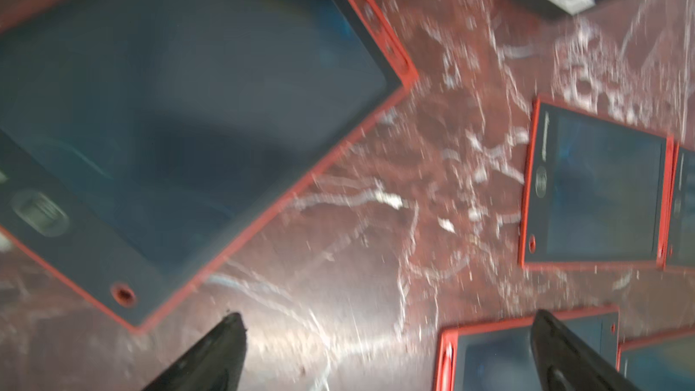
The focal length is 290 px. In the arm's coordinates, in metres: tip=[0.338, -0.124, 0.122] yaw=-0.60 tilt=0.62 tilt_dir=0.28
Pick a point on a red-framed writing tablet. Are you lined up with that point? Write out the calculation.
Red-framed writing tablet: at (177, 104)
Spot straight below the gripper: (321, 241)
Gap right in the picture ≈ -0.078 m
Gap up in the picture ≈ 0.079 m
Picture right, in the arm's axes = (cos(yaw), sin(yaw)) = (cos(-0.60), sin(-0.60)) = (0.825, -0.565)
Picture up, in the arm's axes = (-sin(yaw), cos(yaw)) = (0.565, 0.825)
Move = gap right × picture right + gap up × picture up = -0.078 × (0.825, -0.565) + 0.079 × (0.565, 0.825) = (-0.020, 0.109) m
Target = tip + move = (0.338, -0.124) + (-0.020, 0.109) = (0.318, -0.015) m
Distance to move = √((-0.020)² + 0.109²) = 0.111 m
Lined up (within 0.02 m)? 0.111 ≥ 0.02, so no
